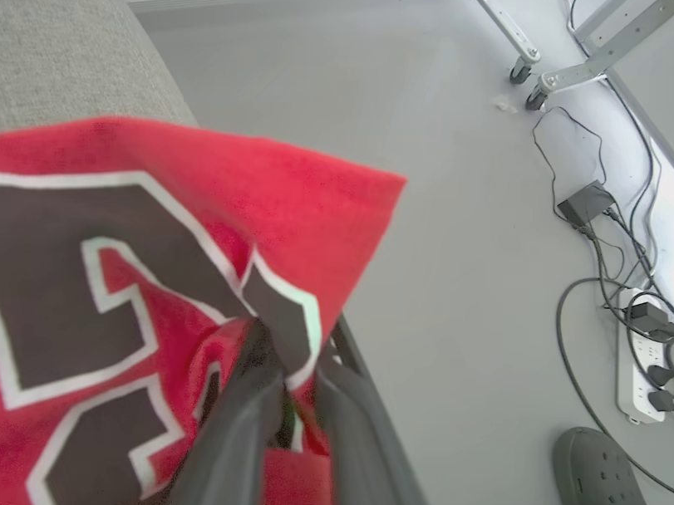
Which is the closer of the two, the spot at x=585, y=303 or the spot at x=22, y=102?
Answer:
The spot at x=22, y=102.
Report the depth difference of the spot at x=627, y=433 with respect to the spot at x=10, y=19. Report lengths in centimetres. No need to be exact.
Answer:
Approximately 35 centimetres.
distance camera the spot at x=3, y=105
Report lengths in centimetres. No need to be exact.
Answer:
Approximately 18 centimetres.
i need the depth for the spot at x=633, y=340
Report lengths in centimetres. No need to be exact.
Answer:
Approximately 60 centimetres.
Looking at this photo, what's the depth of the spot at x=642, y=341 (centimetres)? No need to be exact.
Answer:
Approximately 61 centimetres.
Work out how far the spot at x=585, y=303 is from the spot at x=22, y=102. Report lengths in centimetres. No need to be exact.
Answer:
Approximately 66 centimetres.
